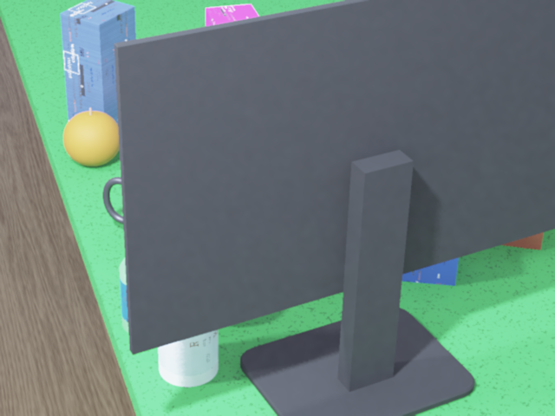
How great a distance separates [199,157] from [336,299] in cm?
42.5

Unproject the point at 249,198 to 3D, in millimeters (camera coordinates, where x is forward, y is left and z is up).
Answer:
(1150, 26, 9)

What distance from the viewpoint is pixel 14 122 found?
3542 mm

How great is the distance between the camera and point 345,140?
1.17 metres

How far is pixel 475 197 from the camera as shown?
1298mm

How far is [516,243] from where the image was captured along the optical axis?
5.156 feet

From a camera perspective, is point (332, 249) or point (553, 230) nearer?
point (332, 249)

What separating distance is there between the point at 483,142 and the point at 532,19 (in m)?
0.14

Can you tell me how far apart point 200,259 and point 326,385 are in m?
0.25

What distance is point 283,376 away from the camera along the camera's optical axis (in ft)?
4.37

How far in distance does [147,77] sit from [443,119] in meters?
0.33

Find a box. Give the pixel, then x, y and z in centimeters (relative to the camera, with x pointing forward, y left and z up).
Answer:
(94, 53), at (169.8, 25.3, 21.4)

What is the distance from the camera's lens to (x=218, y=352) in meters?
1.34

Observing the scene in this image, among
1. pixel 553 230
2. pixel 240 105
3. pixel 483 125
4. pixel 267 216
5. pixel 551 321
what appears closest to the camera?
pixel 240 105

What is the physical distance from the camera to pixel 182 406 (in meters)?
1.30

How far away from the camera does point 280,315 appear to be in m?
1.44

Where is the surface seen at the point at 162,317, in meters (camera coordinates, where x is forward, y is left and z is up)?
(1.171, 0.109, -0.104)

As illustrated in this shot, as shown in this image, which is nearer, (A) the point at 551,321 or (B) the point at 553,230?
(A) the point at 551,321
